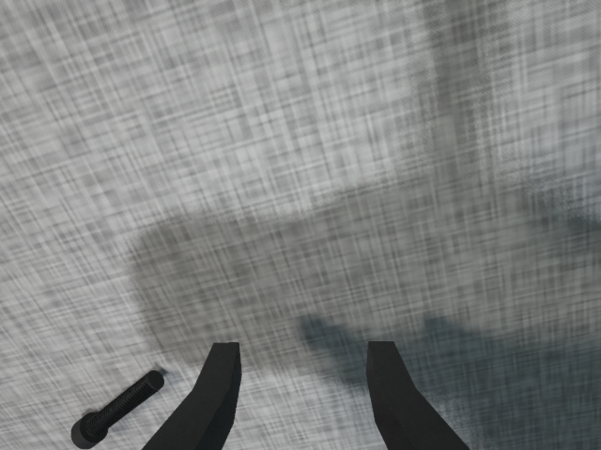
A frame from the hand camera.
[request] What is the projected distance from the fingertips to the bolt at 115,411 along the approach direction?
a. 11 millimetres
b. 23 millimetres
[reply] b. 23 millimetres
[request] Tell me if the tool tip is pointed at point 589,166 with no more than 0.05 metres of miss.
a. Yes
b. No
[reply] b. No
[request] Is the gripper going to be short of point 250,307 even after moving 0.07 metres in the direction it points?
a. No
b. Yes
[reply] a. No
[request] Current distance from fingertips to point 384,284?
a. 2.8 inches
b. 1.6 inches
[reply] b. 1.6 inches
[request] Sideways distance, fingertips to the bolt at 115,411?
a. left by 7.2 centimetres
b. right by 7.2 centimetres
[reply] a. left by 7.2 centimetres
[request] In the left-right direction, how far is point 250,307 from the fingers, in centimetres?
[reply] left by 1.9 centimetres
